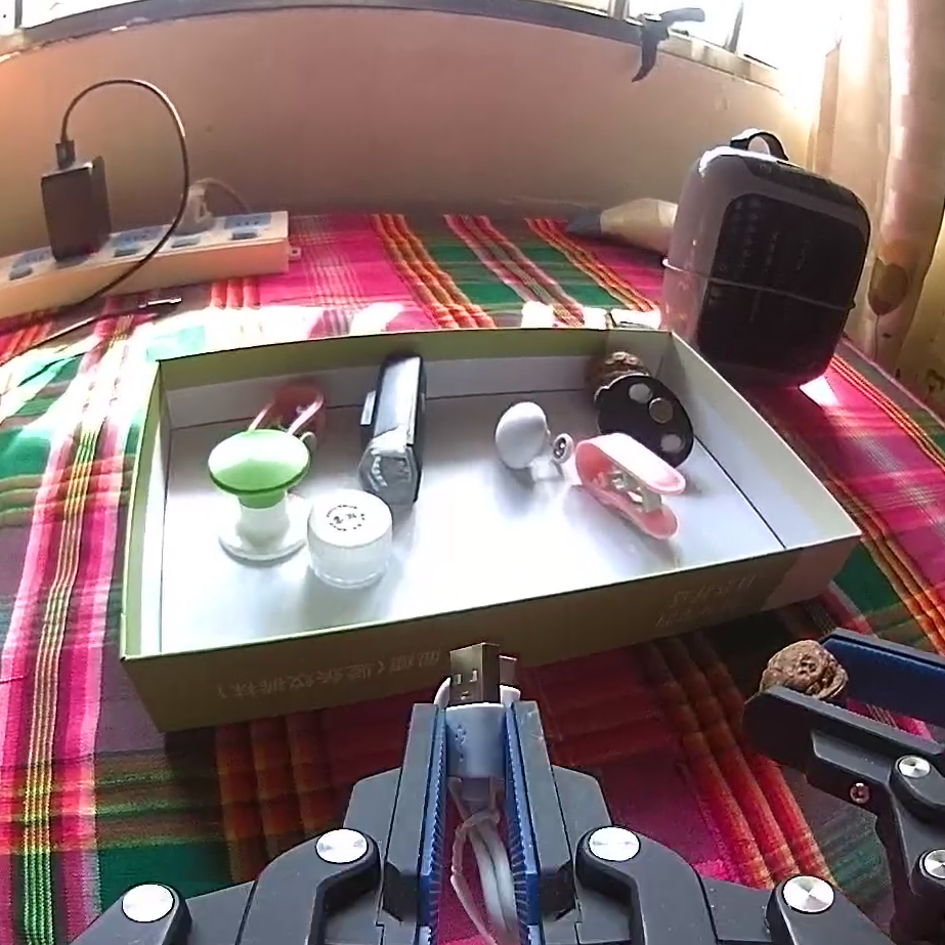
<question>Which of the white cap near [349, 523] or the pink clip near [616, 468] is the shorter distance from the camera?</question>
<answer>the white cap</answer>
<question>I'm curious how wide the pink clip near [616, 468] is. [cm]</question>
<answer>2.7 centimetres</answer>
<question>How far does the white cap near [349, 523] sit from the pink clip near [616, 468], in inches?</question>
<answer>4.2 inches</answer>
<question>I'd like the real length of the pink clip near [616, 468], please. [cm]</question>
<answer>4.6 centimetres</answer>
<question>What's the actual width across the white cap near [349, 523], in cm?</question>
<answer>2.6 centimetres</answer>
